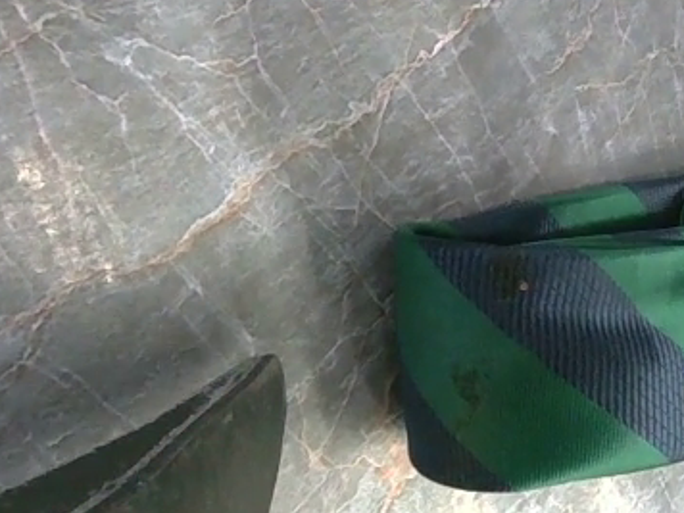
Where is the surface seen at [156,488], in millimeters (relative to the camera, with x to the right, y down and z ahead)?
(-20, 26, 96)

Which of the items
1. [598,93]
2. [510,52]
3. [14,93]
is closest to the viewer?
[14,93]

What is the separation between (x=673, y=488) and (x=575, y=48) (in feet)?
0.472

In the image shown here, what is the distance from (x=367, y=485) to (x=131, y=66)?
0.319 ft

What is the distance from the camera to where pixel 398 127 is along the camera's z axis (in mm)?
180

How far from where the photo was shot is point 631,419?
0.489 feet

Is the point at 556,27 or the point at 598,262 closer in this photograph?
the point at 598,262

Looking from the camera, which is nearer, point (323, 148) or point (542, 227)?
point (323, 148)

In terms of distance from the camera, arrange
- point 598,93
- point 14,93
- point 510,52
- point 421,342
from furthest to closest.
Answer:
point 598,93 > point 510,52 > point 421,342 > point 14,93

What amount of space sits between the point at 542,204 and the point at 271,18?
3.21 inches

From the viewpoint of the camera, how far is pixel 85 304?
0.479 feet

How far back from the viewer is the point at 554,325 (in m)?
0.148

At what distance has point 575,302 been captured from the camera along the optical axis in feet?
0.488

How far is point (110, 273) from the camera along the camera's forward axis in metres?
0.148

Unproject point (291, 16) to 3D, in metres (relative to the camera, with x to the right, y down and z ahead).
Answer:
(-0.009, -0.046, 0.164)

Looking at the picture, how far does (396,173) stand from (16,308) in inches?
3.08

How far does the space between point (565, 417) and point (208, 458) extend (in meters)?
0.068

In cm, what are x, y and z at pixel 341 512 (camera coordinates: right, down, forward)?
(0.0, 5.4, 17.9)

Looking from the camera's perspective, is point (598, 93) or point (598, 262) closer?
point (598, 262)

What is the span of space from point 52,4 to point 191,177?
3.4 cm

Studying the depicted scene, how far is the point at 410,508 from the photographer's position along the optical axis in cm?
18.9

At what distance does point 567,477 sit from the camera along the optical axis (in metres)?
0.150

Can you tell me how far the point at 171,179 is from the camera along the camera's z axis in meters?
0.153
